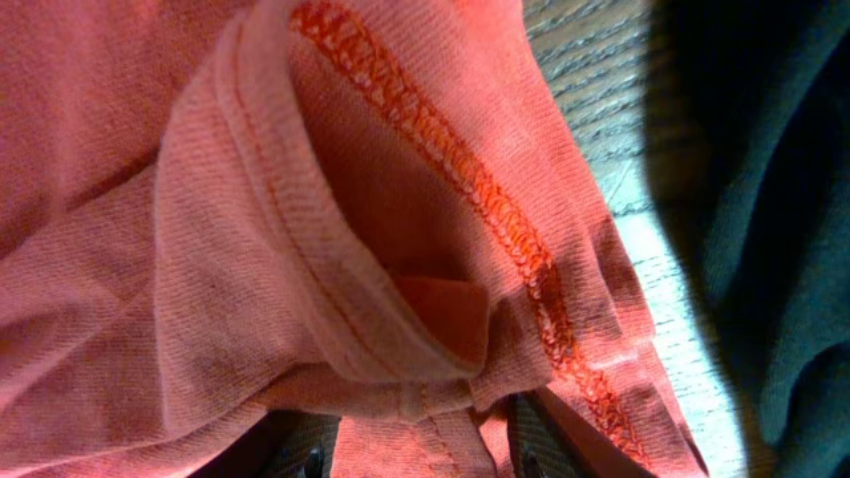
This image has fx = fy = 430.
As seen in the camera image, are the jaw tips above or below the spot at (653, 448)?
In the camera image, the jaw tips are above the spot at (653, 448).

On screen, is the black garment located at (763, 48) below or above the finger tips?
The black garment located at (763, 48) appears above the finger tips in the photo.

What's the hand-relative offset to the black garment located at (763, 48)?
It's 0.043 m right, 0.070 m up and 0.013 m back.

